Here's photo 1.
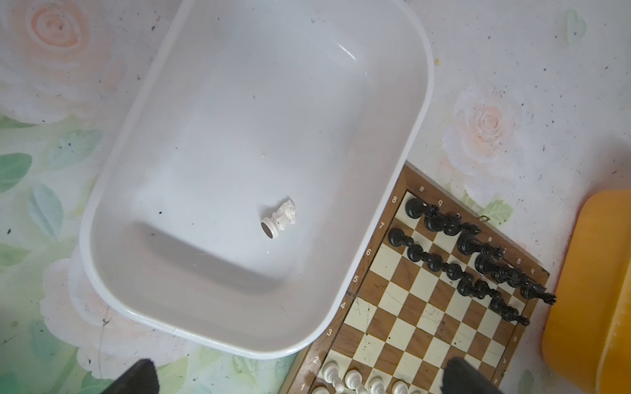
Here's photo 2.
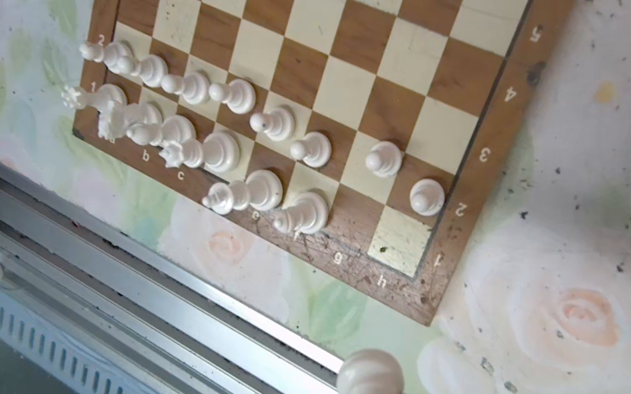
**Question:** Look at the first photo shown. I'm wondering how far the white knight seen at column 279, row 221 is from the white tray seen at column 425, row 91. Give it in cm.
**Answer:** 14.2 cm

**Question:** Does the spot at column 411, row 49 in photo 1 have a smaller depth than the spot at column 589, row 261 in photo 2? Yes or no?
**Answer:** no

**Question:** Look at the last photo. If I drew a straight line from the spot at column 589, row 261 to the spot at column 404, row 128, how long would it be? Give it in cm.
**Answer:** 10.3 cm

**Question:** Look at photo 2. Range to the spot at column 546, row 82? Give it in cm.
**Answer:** 17.6 cm

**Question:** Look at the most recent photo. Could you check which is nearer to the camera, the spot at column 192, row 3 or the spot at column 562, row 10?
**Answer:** the spot at column 562, row 10

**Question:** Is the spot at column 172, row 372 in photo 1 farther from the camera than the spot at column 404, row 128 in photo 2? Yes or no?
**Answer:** yes

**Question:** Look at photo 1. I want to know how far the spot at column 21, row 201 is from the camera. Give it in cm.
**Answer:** 19.2 cm

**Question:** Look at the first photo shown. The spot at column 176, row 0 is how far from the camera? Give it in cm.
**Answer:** 21.7 cm

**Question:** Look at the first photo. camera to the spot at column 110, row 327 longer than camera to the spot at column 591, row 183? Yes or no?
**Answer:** no

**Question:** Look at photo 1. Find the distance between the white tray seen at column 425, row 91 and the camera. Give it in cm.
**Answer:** 21.9 cm

